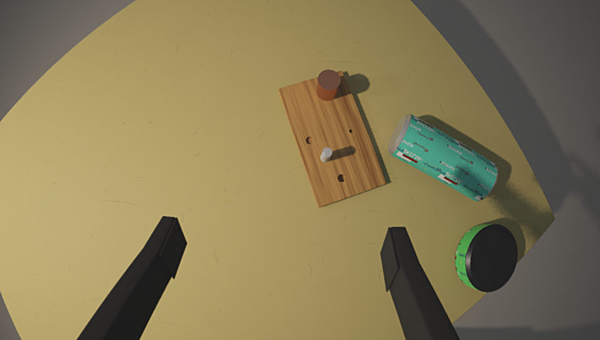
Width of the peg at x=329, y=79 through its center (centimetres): 2.6
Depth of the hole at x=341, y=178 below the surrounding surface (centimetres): 0.7
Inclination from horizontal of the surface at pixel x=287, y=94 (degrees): 0
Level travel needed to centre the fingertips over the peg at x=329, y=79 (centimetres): 16.4
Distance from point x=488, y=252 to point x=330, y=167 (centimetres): 22.0
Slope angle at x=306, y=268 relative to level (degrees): 0
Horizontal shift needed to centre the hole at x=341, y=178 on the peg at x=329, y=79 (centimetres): 10.8
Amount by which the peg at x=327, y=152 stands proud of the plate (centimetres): 3.0
